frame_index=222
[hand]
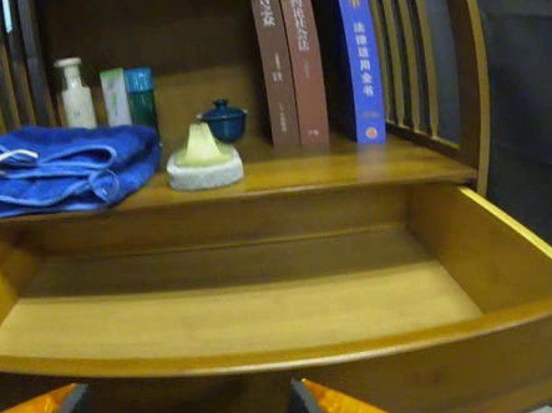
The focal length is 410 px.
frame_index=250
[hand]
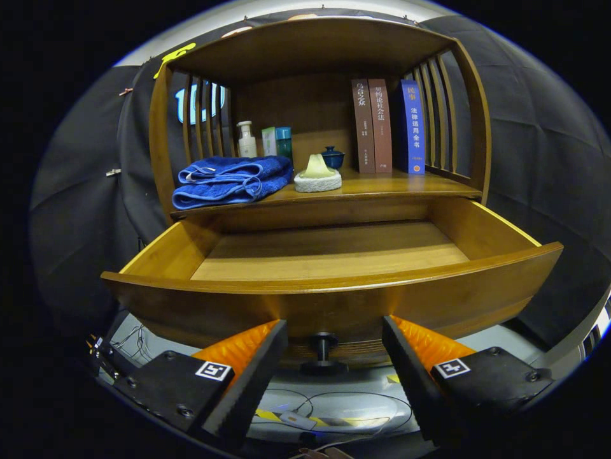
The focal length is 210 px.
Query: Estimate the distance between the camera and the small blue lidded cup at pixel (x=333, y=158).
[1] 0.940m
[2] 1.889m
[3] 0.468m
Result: 3
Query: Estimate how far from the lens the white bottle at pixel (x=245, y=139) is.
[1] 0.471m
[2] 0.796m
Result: 1
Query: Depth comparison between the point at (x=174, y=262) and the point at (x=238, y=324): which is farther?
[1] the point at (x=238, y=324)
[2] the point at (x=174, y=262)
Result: 2
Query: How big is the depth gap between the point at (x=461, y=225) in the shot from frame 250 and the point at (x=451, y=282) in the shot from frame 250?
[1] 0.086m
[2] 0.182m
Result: 2
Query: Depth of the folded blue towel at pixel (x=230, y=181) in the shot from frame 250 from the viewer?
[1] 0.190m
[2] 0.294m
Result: 2
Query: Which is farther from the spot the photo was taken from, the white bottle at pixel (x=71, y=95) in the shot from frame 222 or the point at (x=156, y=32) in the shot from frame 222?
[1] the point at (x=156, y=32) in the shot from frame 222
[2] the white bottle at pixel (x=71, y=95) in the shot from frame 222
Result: 1
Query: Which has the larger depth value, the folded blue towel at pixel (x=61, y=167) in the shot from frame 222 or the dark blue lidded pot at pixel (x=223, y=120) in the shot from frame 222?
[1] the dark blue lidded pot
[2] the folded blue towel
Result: 1
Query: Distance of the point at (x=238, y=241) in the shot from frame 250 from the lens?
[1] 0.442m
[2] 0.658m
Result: 1
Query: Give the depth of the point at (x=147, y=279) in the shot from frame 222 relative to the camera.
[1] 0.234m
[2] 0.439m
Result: 2
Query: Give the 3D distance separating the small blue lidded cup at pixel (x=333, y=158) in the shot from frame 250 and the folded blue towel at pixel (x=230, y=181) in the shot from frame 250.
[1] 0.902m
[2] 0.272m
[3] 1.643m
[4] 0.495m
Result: 2
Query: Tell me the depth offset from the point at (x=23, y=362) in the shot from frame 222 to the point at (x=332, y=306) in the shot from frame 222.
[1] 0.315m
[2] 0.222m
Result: 2
